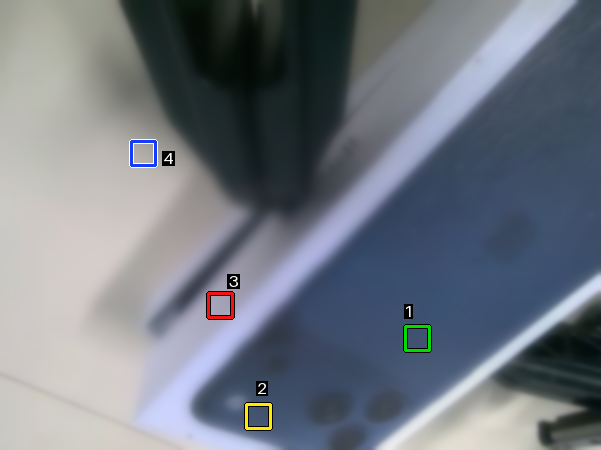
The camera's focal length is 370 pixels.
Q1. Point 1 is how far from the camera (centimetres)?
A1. 11.3

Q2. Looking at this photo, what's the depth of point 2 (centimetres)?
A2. 11.4

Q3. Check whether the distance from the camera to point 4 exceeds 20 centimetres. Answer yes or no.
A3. no

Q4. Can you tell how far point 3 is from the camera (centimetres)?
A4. 10.1

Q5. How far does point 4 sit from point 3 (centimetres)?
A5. 6.1

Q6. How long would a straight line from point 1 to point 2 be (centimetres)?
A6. 5.5

